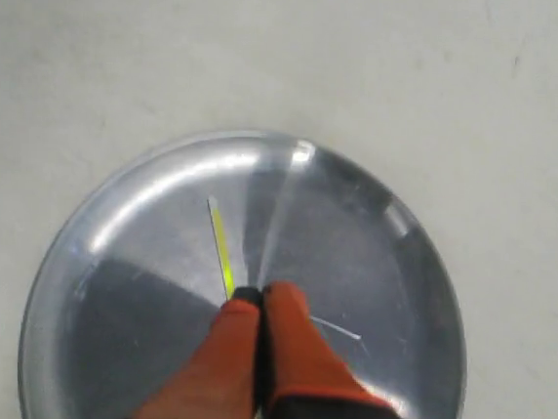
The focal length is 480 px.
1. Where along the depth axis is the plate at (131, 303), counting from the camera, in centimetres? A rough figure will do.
30cm
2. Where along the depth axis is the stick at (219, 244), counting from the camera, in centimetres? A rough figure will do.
32cm
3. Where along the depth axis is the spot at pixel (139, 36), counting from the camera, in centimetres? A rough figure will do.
38cm
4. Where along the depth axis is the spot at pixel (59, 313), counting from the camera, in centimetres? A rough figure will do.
29cm
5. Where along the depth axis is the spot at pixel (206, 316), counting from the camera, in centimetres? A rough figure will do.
31cm
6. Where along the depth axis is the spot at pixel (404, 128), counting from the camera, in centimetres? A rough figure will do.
37cm
